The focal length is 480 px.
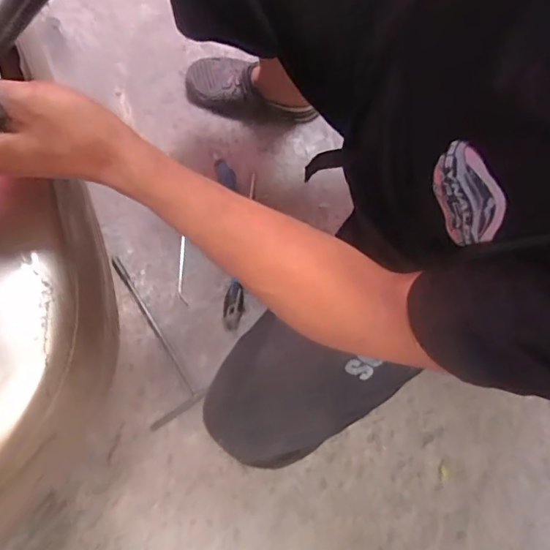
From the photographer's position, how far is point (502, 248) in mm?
282

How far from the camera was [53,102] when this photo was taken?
0.962 feet

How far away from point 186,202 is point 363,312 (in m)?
0.15

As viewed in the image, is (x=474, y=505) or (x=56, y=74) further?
(x=56, y=74)

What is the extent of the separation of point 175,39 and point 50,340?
2.864 ft

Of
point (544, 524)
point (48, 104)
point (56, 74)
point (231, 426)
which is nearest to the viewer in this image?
point (48, 104)

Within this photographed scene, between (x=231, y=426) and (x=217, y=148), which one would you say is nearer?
(x=231, y=426)

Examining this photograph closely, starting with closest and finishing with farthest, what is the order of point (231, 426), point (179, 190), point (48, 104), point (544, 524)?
point (48, 104), point (179, 190), point (231, 426), point (544, 524)

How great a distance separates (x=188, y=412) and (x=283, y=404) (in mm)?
284

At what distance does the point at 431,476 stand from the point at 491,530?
118 millimetres

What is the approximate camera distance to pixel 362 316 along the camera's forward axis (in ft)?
1.21

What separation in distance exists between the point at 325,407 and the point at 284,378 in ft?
0.20

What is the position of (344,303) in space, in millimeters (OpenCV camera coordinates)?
(53, 22, 370)

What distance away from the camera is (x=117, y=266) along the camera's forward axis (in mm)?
868

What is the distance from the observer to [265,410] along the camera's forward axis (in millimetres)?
583

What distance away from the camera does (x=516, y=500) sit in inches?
30.08

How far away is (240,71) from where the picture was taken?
91.0 centimetres

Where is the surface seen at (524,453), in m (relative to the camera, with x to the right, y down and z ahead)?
(0.408, 0.291, 0.790)

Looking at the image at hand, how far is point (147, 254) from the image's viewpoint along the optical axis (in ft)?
2.81

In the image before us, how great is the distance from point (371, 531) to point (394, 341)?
0.54 m

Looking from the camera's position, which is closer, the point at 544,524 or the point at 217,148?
the point at 544,524

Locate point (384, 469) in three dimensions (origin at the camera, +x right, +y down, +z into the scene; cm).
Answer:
(17.7, 31.5, 78.1)

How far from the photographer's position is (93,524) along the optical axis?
0.77 m
